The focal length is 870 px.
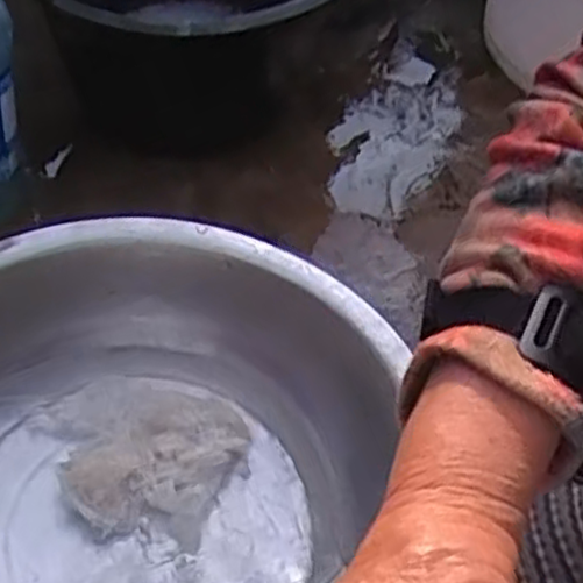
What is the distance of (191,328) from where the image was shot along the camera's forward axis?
0.61 meters

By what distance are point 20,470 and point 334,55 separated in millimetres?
494

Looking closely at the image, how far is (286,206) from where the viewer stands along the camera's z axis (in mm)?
773

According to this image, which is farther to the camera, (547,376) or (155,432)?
(155,432)

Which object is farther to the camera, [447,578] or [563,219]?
[563,219]

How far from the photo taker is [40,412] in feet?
1.96

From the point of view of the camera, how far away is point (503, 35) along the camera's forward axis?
85.0 cm

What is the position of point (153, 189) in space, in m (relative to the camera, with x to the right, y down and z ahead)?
(-0.122, -0.090, 0.762)

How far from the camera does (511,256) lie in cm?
31.1

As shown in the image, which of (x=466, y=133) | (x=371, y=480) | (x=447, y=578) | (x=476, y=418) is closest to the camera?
(x=447, y=578)

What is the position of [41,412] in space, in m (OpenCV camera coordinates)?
(-0.171, 0.083, 0.597)

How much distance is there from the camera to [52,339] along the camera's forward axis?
60.3 cm

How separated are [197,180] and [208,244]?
174mm

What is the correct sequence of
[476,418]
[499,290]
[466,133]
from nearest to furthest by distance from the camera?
[476,418] < [499,290] < [466,133]

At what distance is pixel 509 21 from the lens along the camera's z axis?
84.9 cm

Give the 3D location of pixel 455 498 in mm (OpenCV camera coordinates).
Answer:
(49, 62, 260)

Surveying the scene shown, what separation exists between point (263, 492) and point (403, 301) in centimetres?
20.5

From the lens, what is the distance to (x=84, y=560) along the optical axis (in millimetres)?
542

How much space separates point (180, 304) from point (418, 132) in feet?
1.06

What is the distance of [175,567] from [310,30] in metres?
0.42

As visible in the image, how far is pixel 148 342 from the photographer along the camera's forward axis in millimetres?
629

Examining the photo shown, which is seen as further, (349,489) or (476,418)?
(349,489)

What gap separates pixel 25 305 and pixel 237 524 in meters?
0.20
